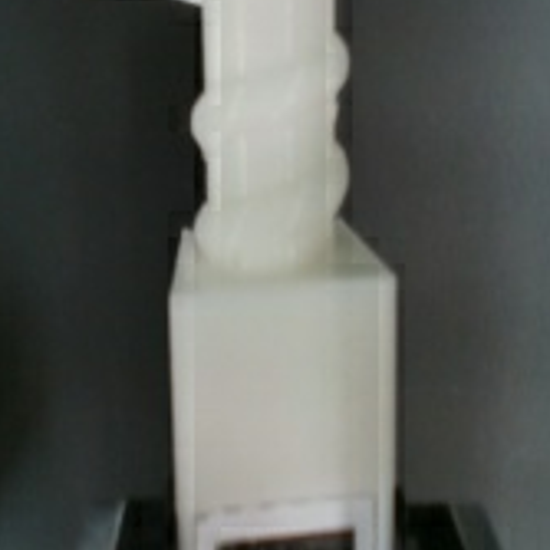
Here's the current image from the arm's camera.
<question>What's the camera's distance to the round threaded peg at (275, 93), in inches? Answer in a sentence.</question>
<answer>Seen from the camera, the round threaded peg at (275, 93) lies at a depth of 2.7 in.</answer>
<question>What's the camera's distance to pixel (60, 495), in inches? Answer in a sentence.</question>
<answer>Seen from the camera, pixel (60, 495) lies at a depth of 4.4 in.</answer>
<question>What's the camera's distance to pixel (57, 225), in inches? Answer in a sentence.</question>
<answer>Seen from the camera, pixel (57, 225) lies at a depth of 4.0 in.</answer>
